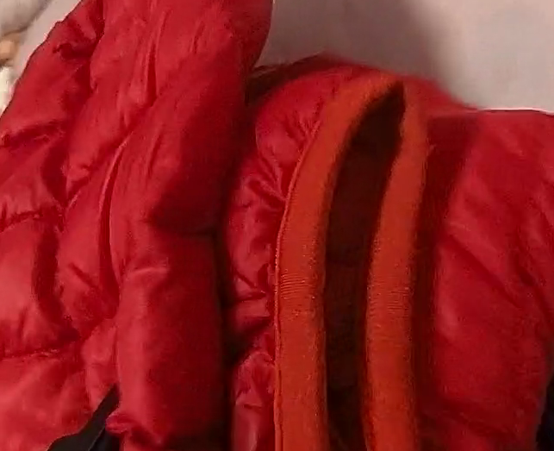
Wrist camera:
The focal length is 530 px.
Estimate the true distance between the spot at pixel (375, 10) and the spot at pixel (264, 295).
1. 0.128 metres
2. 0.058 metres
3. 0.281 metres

1. 0.128 metres

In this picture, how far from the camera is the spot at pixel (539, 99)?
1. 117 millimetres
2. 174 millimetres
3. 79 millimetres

1. 117 millimetres

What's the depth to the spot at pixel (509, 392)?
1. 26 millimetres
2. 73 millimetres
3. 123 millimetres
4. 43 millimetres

2. 73 millimetres

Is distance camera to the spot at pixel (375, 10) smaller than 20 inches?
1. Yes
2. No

1. Yes

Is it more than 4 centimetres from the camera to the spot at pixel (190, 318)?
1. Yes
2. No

1. Yes

